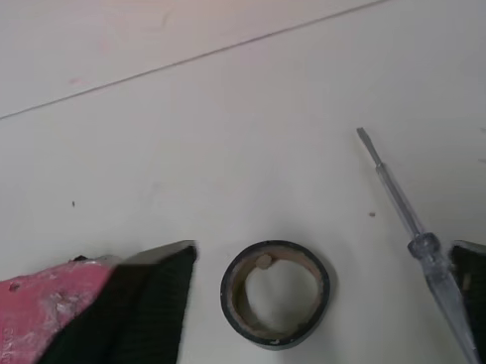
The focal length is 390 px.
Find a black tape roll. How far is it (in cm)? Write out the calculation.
Location: (260, 256)
Endpoints: (237, 331), (313, 255)
Size in pixels = √((313 - 237)² + (331 - 255)²) = 107 px
True size ≈ 4.2 cm
Distance = focal length · true size / size in pixels = 390 · 4.2 / 107 = 15.3 cm
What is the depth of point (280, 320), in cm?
15.6
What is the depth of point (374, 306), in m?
0.153
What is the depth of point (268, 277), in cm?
16.6
